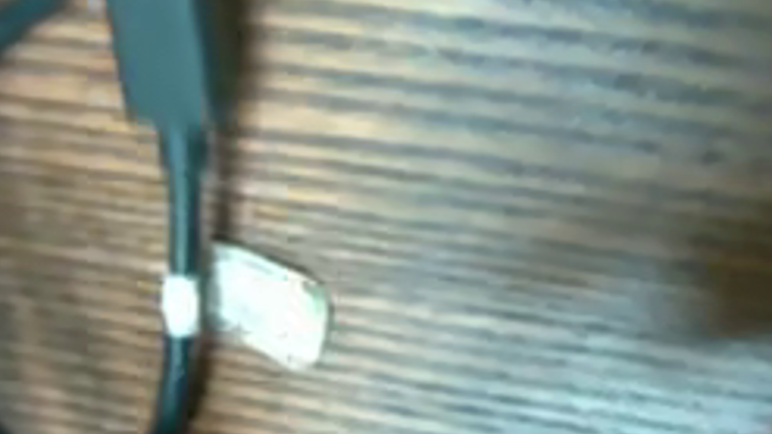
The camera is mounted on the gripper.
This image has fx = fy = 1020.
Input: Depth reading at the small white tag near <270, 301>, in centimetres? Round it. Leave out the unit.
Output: 13
